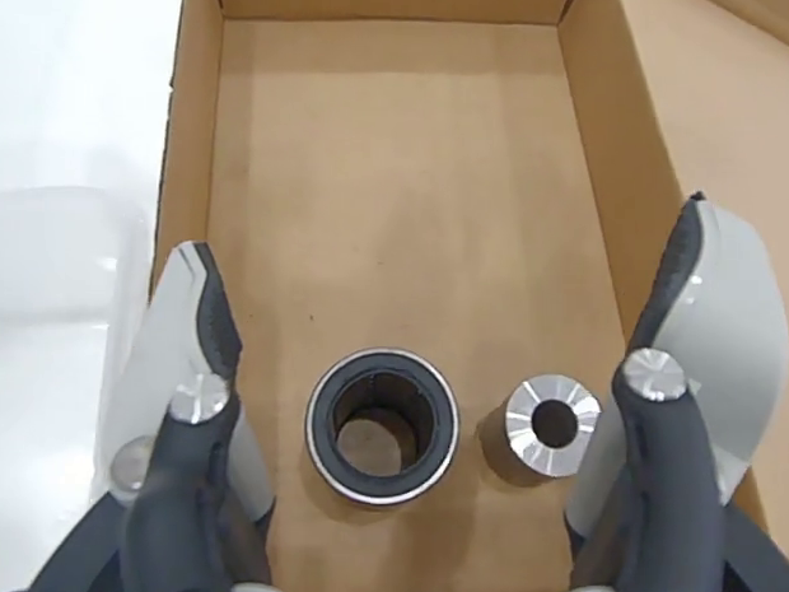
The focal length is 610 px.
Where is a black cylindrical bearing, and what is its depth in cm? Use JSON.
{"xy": [396, 383], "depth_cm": 22.1}
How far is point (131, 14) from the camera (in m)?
0.352
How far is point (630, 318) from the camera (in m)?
0.297
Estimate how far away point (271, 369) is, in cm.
27.5
